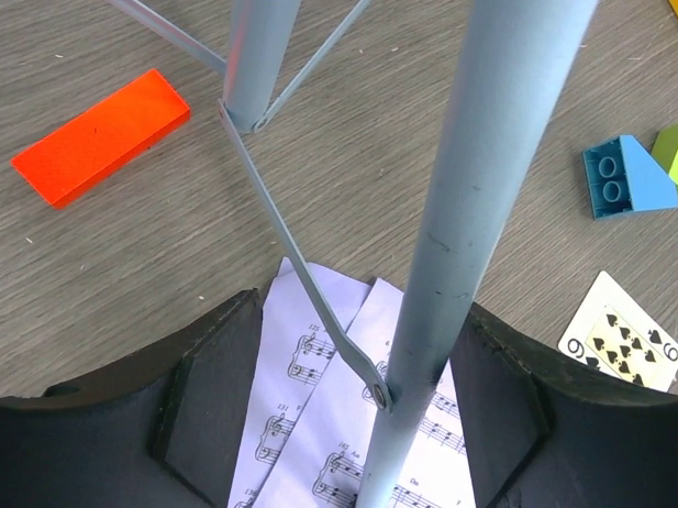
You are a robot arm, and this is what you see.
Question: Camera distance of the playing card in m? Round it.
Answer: 0.31 m.

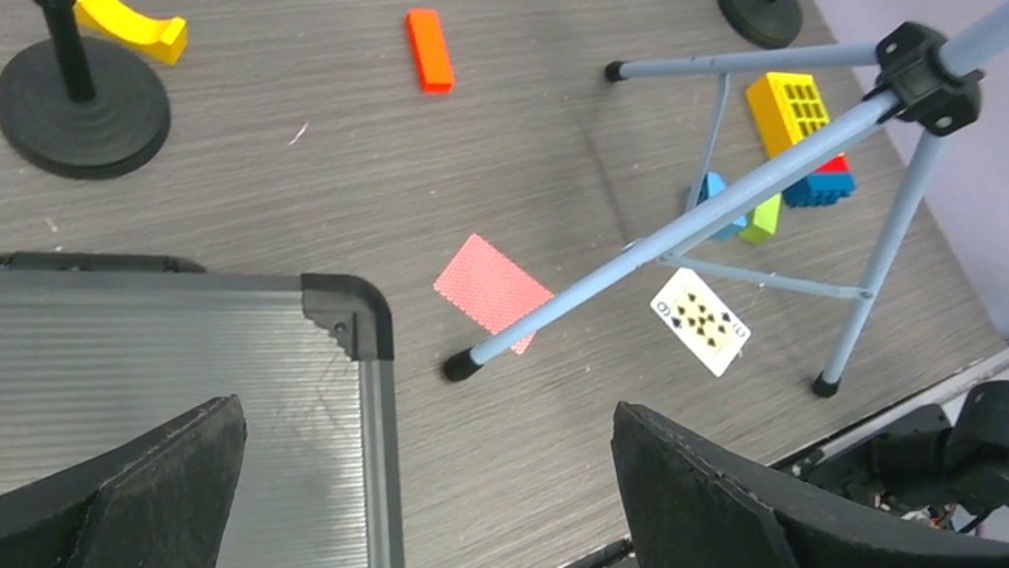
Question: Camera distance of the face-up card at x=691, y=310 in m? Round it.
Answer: 0.58 m.

